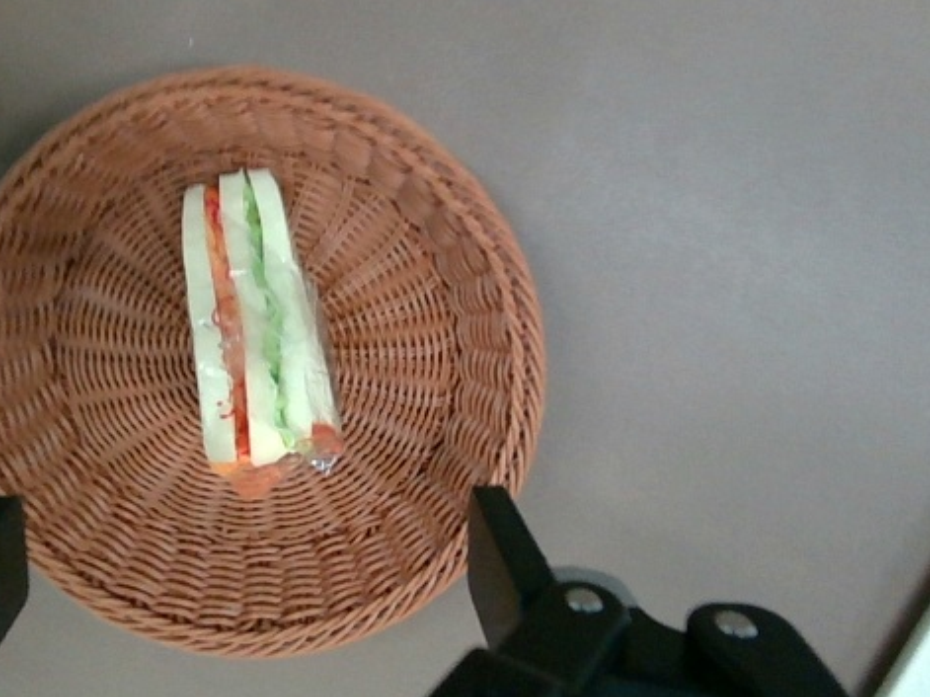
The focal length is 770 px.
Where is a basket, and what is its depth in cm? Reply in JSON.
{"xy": [70, 370], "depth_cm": 40.8}
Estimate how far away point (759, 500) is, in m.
0.421
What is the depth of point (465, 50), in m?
0.398
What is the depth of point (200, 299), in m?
0.340
